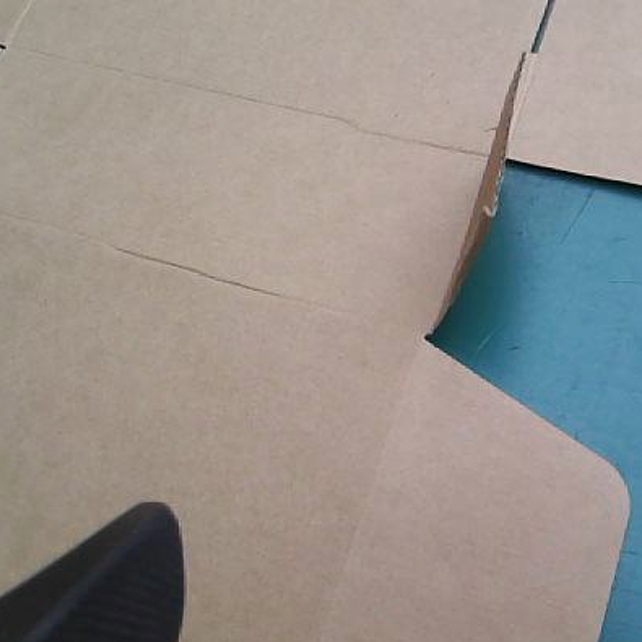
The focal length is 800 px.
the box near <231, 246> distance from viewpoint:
37.6 centimeters
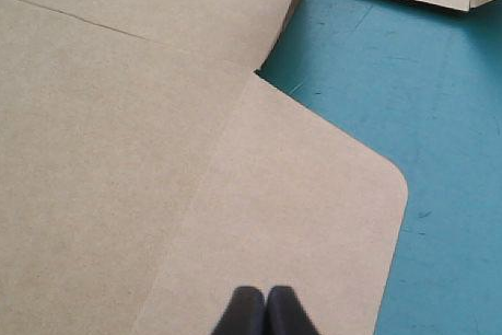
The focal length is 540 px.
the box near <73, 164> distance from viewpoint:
27.7 centimeters
